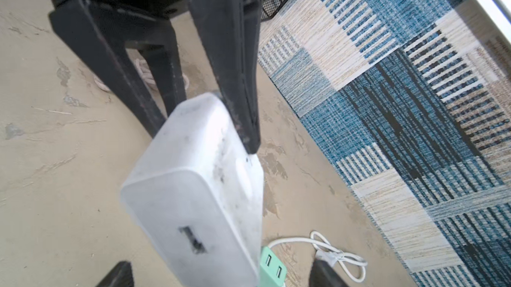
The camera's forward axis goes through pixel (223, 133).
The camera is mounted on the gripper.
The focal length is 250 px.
**Question:** Estimate the camera-relative 3D coordinates of the green plug. Units: meters. Axes: x right, y down, z forward.
**Answer:** (0.056, 0.140, 0.281)

